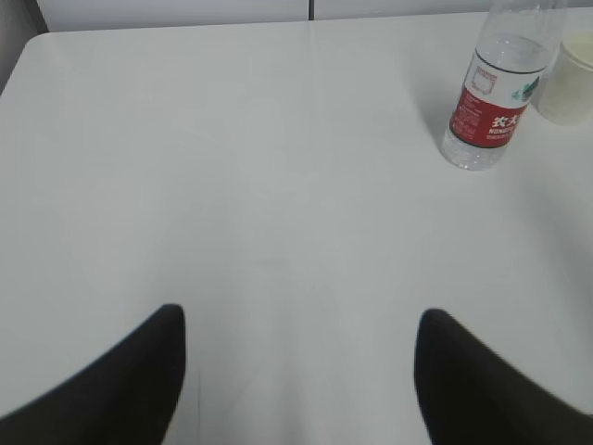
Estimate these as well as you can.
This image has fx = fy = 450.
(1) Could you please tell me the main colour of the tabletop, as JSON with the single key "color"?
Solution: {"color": "white"}
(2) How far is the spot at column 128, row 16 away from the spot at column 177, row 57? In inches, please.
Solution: Roughly 5.9 inches in a straight line.
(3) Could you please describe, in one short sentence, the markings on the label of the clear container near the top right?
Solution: The label has white Chinese characters printed on it.
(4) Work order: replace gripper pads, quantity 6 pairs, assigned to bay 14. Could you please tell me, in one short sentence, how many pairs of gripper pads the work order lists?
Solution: The work order lists 6 pairs of gripper pads.
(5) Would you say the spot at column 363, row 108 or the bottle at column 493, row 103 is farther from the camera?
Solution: The spot at column 363, row 108 is the more distant one.
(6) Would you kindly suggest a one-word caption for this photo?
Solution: Tabletop
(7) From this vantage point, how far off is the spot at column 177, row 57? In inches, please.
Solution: I'd say 23.2 inches.
